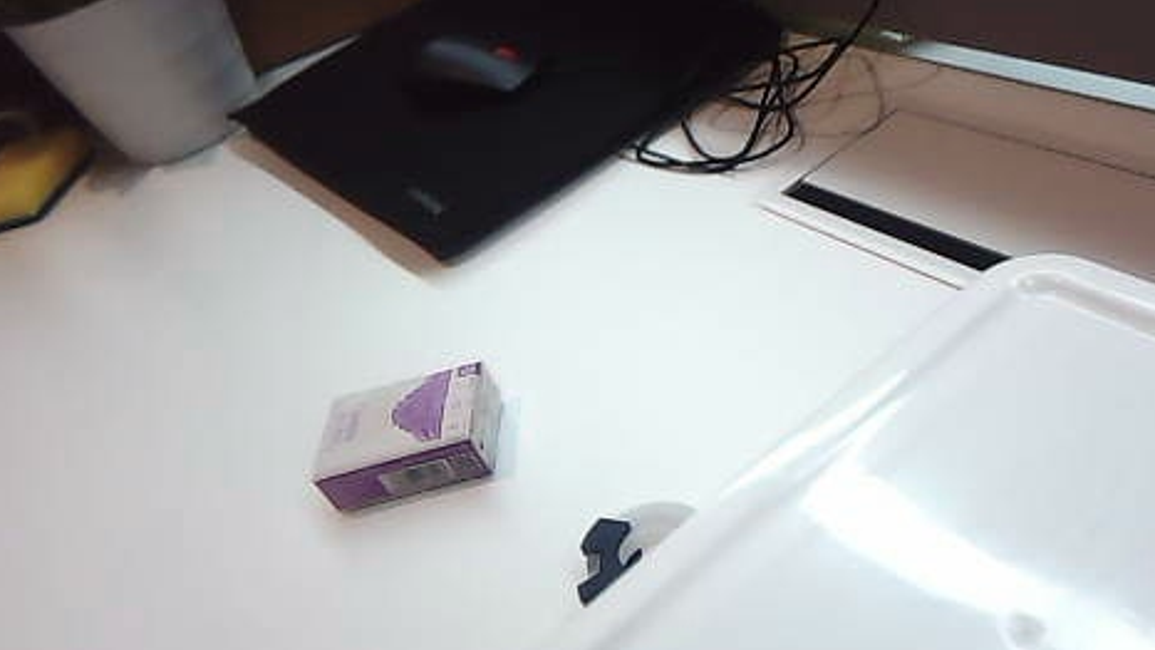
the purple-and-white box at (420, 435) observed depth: 50 centimeters
